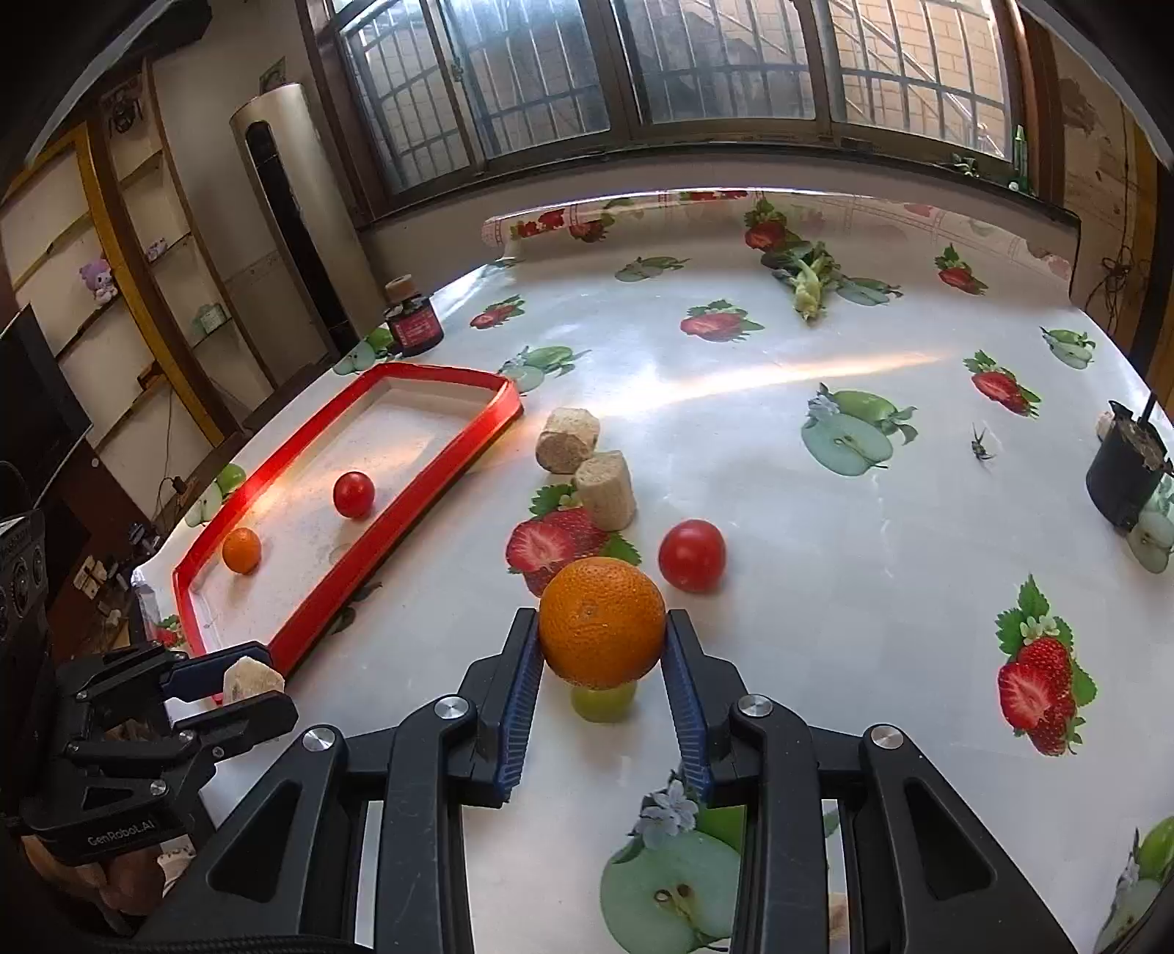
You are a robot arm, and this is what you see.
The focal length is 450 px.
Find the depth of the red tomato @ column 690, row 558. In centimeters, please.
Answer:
The red tomato @ column 690, row 558 sits about 19.2 cm away.
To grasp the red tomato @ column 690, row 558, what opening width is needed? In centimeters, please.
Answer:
Just about 3.0 cm.
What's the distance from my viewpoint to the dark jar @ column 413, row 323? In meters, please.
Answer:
Close to 0.450 m.
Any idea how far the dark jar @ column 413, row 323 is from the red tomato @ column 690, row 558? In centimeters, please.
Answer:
Estimated: 42.5 cm.
